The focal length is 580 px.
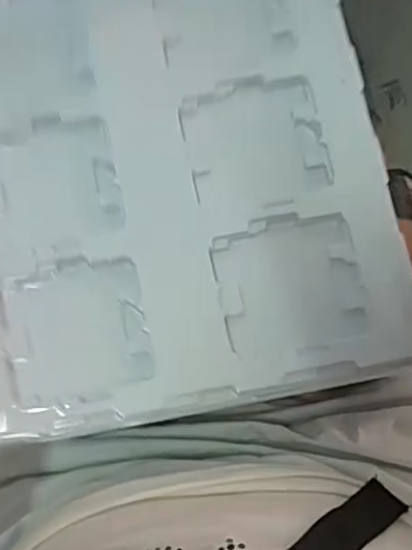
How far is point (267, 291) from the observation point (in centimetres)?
37.9

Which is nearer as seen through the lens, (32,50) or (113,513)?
(113,513)

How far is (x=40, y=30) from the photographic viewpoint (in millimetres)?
413

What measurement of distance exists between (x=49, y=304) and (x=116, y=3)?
214 mm

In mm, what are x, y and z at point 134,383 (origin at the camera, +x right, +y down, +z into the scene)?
(-45, 68, 355)

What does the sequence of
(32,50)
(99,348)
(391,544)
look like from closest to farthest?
(391,544) < (99,348) < (32,50)

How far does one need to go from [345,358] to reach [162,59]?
23.6cm

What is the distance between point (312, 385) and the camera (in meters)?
0.367

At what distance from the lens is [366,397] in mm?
444

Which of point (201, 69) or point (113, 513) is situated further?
point (201, 69)

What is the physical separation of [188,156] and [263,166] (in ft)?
0.164

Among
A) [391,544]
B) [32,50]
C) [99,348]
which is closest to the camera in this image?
[391,544]

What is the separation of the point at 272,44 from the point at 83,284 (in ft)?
0.695

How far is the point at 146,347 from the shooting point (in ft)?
1.185

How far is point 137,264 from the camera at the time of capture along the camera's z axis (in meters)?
0.374

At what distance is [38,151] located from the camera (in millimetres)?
393

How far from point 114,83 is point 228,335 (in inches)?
7.40

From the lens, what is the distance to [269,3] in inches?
16.83

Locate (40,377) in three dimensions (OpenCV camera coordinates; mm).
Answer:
(-103, 64, 351)

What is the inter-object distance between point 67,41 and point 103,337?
0.677ft

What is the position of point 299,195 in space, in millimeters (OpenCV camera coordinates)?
(61, -51, 392)

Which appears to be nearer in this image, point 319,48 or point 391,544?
point 391,544

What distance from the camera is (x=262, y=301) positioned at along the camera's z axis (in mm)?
376
